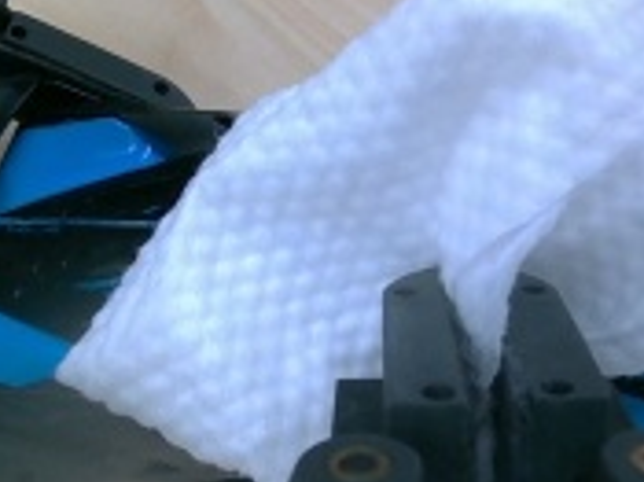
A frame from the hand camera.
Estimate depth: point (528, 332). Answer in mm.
83 mm

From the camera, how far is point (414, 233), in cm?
9.8 cm

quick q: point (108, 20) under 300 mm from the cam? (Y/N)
Y

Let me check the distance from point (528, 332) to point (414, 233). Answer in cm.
2.1 cm

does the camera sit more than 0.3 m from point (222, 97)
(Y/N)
N

